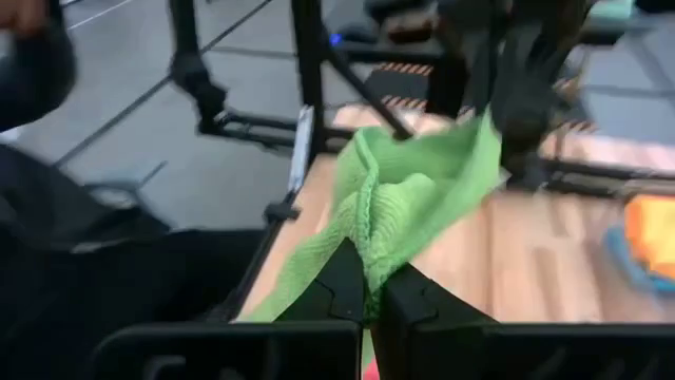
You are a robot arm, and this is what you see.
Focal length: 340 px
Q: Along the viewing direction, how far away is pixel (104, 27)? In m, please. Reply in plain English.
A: The picture puts pixel (104, 27) at a depth of 3.30 m.
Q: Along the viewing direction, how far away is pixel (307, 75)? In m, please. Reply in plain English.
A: The picture puts pixel (307, 75) at a depth of 0.59 m.
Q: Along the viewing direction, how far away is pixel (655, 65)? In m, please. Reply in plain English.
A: The picture puts pixel (655, 65) at a depth of 2.69 m.
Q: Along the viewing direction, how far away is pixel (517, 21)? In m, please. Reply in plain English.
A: The picture puts pixel (517, 21) at a depth of 0.19 m.
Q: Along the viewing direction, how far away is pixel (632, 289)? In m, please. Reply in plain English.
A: The picture puts pixel (632, 289) at a depth of 0.48 m.
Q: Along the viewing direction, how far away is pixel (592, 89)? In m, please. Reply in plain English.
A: The picture puts pixel (592, 89) at a depth of 2.49 m.
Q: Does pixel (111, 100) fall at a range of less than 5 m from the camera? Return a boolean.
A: True
